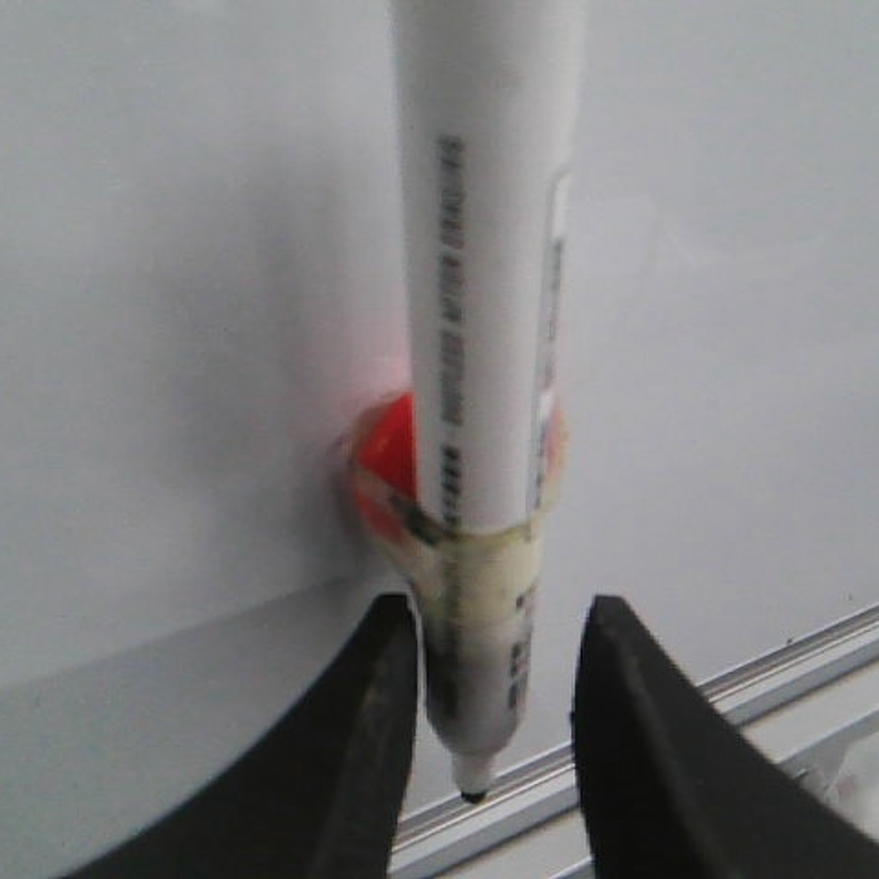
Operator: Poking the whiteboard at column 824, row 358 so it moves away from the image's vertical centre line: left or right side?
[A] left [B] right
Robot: [A] left
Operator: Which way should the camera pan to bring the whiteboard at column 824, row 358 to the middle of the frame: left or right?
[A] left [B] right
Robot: [B] right
